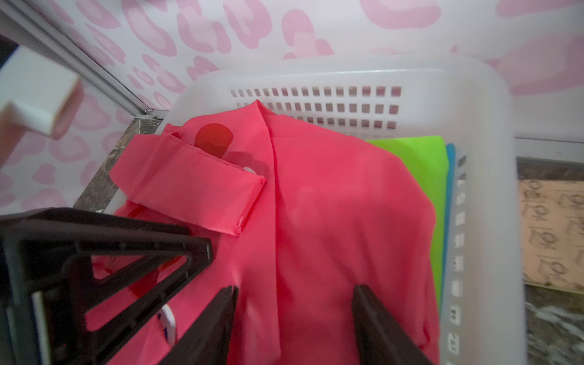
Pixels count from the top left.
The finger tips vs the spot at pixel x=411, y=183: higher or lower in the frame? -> Lower
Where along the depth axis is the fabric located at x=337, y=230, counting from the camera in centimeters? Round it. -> 10 cm
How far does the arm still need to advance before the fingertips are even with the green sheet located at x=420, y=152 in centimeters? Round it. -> 5 cm
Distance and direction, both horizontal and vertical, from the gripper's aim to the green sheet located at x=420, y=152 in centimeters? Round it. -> Right: 7 cm, up: 5 cm
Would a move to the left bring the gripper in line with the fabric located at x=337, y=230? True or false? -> False
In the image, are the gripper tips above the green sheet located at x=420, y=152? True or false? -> False
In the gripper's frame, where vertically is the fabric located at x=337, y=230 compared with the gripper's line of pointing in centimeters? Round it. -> Up: 2 cm
